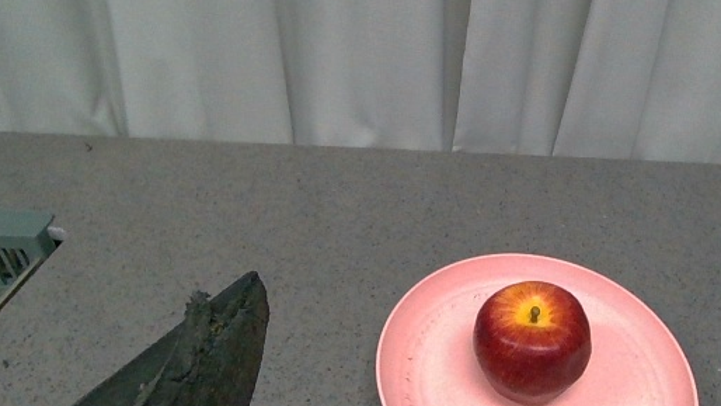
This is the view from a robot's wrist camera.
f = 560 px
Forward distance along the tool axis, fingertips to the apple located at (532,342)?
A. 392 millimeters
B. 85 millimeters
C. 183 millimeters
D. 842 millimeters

C.

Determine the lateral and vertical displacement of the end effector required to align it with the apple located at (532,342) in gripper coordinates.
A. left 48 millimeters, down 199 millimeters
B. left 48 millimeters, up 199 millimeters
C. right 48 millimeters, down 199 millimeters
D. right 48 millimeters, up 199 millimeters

C.

